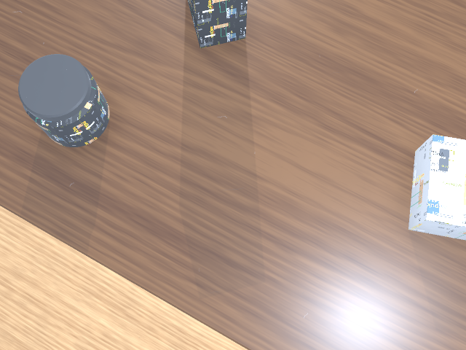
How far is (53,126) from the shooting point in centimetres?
57.4

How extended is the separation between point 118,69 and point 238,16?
6.96 inches

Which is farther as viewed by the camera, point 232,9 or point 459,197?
point 232,9

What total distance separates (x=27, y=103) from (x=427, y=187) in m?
0.461

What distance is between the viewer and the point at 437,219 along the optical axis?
55.8 cm

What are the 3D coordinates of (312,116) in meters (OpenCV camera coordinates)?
(0.104, -0.077, 0.659)

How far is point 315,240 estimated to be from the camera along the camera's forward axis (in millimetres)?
612

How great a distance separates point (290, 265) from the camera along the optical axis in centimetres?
60.4

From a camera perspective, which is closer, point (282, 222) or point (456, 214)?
point (456, 214)

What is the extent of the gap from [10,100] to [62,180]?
0.447ft

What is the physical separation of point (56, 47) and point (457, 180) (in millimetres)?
542

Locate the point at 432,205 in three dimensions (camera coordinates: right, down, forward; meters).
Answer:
(0.223, 0.035, 0.562)

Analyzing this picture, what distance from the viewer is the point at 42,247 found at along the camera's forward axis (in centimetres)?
149.3

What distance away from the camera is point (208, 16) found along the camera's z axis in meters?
0.622

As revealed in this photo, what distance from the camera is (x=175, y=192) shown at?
629 millimetres

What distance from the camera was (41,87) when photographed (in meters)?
0.566

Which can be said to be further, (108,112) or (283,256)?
(108,112)
